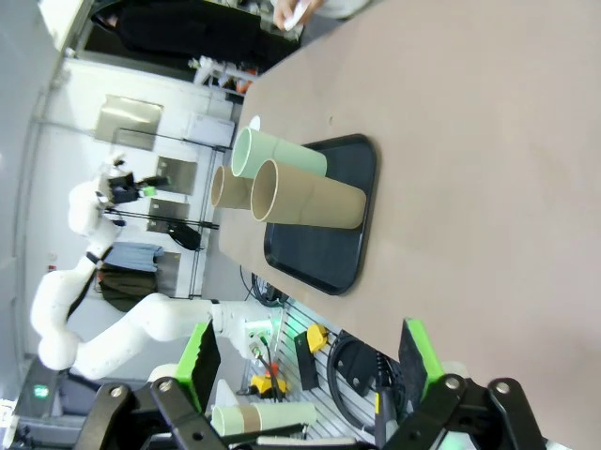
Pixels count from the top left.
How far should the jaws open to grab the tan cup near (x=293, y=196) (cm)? 7.0
